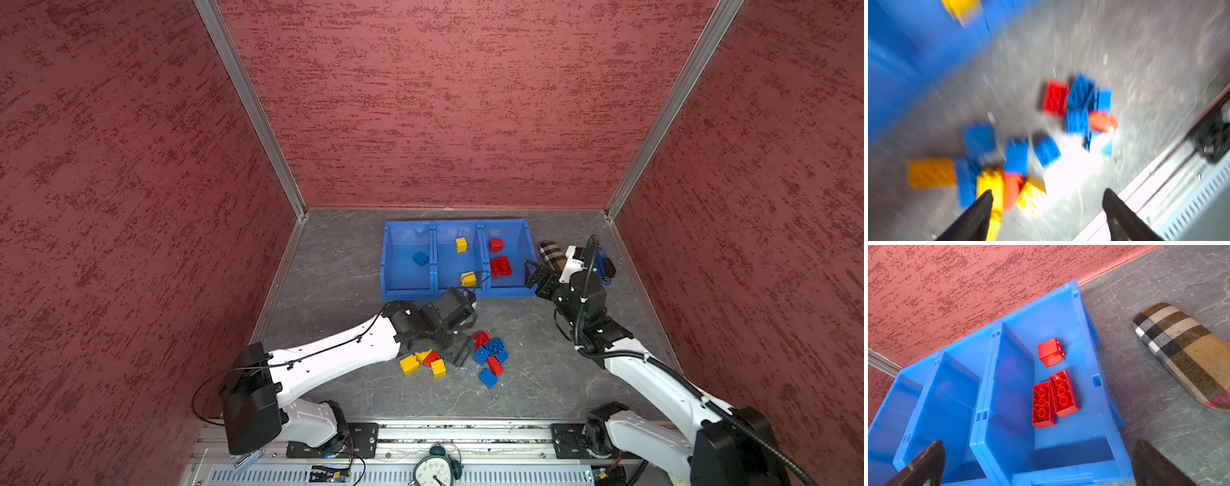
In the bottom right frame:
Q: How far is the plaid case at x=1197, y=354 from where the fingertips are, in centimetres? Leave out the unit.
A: 23
